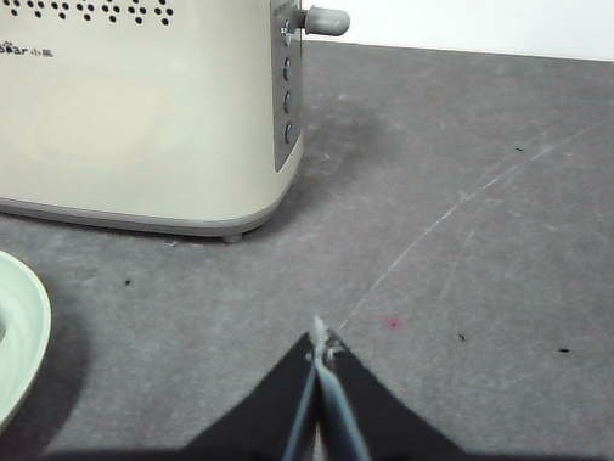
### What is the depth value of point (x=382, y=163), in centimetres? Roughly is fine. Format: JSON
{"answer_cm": 46}

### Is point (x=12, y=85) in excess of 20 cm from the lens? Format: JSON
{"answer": true}

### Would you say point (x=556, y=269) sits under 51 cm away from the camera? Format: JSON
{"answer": true}

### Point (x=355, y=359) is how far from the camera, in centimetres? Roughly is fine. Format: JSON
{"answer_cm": 11}

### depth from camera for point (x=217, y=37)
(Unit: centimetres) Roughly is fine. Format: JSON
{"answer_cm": 28}

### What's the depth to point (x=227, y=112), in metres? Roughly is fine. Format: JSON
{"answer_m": 0.31}

